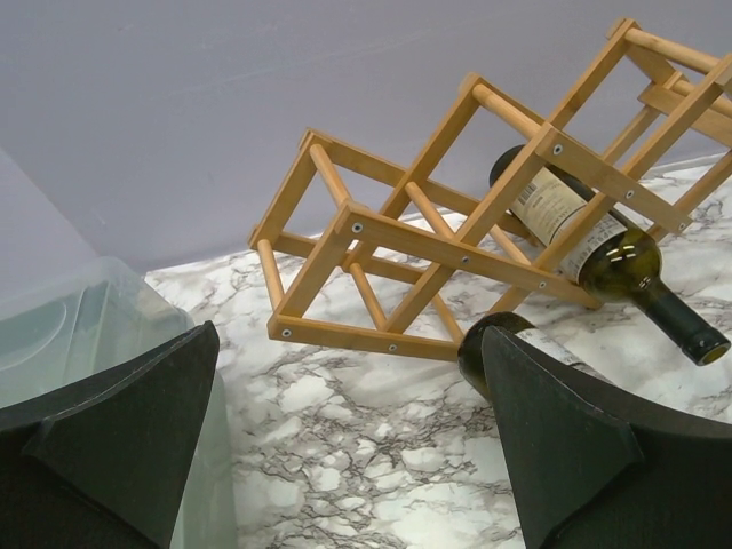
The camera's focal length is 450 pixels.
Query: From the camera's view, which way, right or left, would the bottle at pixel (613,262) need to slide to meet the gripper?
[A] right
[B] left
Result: B
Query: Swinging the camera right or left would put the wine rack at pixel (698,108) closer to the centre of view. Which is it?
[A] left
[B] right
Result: B
